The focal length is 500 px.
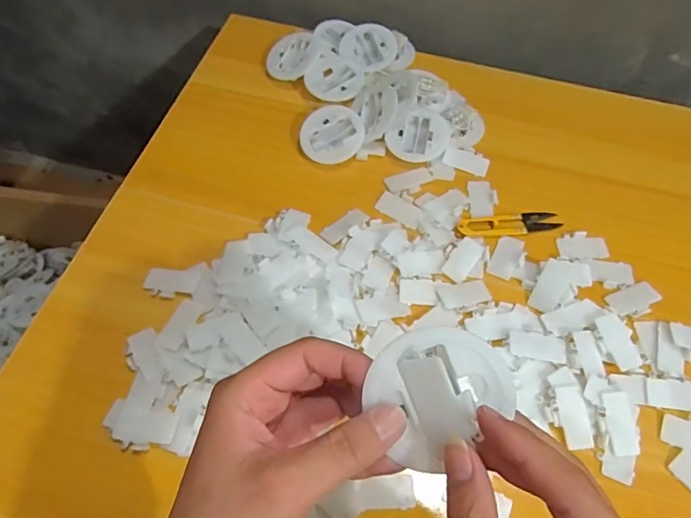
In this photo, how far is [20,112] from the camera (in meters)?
1.06

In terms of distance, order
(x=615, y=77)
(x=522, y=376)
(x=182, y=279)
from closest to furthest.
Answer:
1. (x=522, y=376)
2. (x=182, y=279)
3. (x=615, y=77)

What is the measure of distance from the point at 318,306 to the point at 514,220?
0.22 meters

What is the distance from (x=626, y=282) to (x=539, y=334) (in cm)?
10.8

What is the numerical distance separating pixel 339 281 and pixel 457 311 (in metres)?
0.11

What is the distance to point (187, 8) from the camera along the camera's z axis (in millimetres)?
735

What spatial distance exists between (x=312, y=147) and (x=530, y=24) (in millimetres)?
324

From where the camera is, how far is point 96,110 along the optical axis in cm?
97.2

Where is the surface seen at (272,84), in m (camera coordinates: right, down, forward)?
(-0.084, -0.203, 0.578)

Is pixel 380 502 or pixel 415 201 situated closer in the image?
pixel 380 502

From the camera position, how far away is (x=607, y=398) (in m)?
0.40

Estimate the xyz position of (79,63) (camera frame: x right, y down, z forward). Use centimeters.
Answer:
(-45.9, -33.7, 86.1)

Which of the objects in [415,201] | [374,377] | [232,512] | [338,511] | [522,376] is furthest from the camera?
[415,201]

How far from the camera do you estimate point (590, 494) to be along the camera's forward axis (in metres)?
0.18

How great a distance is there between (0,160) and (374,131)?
1.01m

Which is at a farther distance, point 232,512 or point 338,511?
point 338,511

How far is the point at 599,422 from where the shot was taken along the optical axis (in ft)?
1.29

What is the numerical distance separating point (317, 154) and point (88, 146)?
0.80m

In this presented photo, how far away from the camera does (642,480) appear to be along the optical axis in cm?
38.1

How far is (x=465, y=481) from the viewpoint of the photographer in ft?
0.66

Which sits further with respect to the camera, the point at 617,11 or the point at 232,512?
the point at 617,11

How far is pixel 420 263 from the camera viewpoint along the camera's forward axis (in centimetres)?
46.4

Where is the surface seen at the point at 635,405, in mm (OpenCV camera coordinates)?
(235, 119, 403)
